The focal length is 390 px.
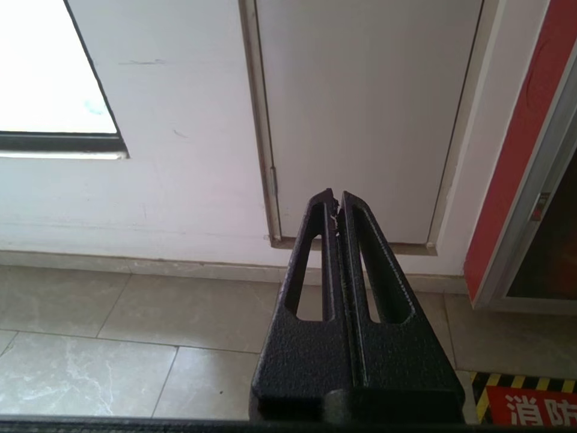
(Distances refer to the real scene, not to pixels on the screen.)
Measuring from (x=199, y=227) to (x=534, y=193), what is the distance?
1.00m

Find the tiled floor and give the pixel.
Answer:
[67,336]

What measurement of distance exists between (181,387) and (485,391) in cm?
91.3

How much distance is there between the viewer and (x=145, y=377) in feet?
4.09

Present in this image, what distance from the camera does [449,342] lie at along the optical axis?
4.058ft

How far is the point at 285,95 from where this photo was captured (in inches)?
40.87

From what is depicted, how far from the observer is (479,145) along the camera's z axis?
1003 mm

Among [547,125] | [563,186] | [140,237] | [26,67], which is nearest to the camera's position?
[547,125]

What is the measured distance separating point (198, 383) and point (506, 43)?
123.1 cm

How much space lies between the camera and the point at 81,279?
5.125 ft

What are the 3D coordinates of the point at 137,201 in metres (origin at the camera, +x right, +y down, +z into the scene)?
(-0.497, -0.050, 1.323)

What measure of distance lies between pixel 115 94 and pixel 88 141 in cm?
25.8

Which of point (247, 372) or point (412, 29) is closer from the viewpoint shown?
point (412, 29)

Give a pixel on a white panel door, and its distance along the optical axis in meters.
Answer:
(367,108), 1.025 meters

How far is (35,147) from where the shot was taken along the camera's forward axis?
127.8 cm

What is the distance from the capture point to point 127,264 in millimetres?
1534

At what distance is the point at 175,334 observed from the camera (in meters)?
1.35

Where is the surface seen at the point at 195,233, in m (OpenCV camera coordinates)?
(-0.321, 0.059, 1.383)

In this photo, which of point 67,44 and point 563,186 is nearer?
point 563,186
